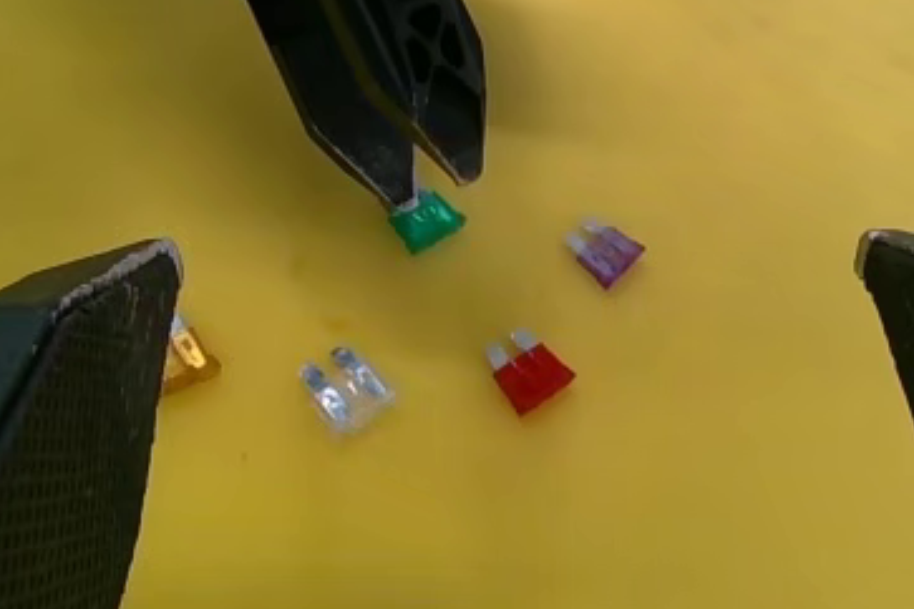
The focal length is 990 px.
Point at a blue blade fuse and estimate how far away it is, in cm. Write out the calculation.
Pixel: (600, 247)
Edges: (582, 227), (626, 271)
Size in pixels = √((626 - 582)² + (271 - 227)²) = 62 px
Actual size ≈ 1.8 cm
Depth = focal length × actual size / size in pixels = 990 × 1.8 / 62 = 28.7 cm
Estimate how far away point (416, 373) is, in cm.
24.3
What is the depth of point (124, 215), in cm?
23.7
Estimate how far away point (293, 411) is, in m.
0.226
